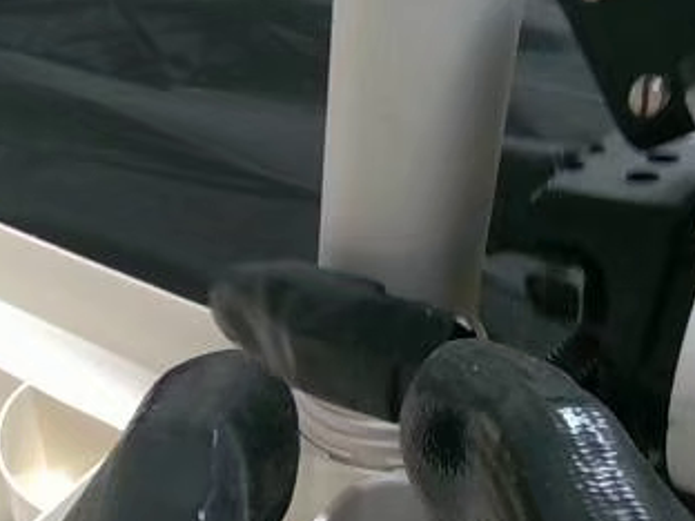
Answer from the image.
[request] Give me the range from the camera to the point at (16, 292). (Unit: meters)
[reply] About 0.276 m.
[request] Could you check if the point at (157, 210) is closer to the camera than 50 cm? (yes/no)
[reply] yes
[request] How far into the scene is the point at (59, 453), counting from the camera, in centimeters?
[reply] The point at (59, 453) sits about 22.3 cm away.
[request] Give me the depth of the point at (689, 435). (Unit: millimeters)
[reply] Roughly 147 mm from the viewpoint.
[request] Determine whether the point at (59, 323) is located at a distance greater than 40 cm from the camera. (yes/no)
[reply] no
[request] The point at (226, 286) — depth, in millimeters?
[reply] Roughly 190 mm from the viewpoint.
